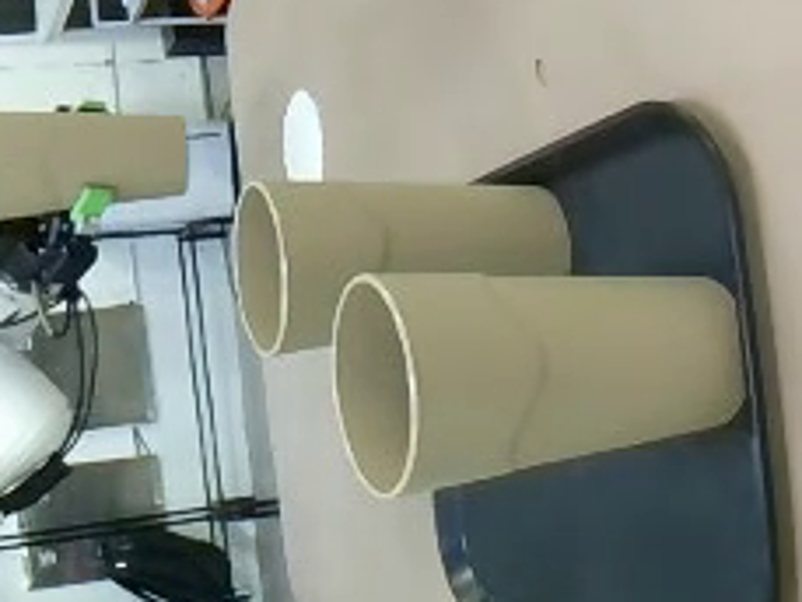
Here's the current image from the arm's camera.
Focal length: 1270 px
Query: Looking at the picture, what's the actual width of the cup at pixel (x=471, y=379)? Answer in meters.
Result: ~0.071 m
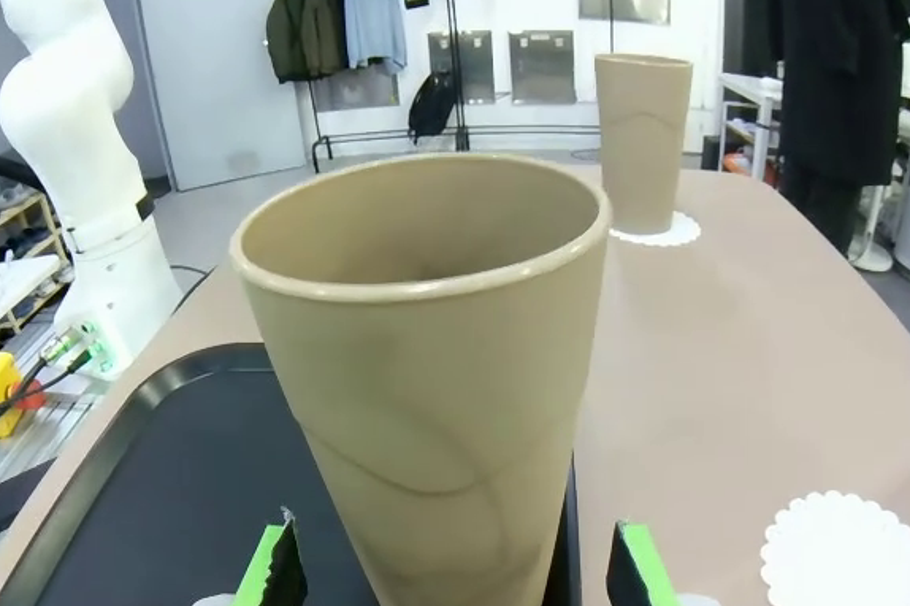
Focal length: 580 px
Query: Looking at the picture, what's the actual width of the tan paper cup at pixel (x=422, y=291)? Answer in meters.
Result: ~0.069 m
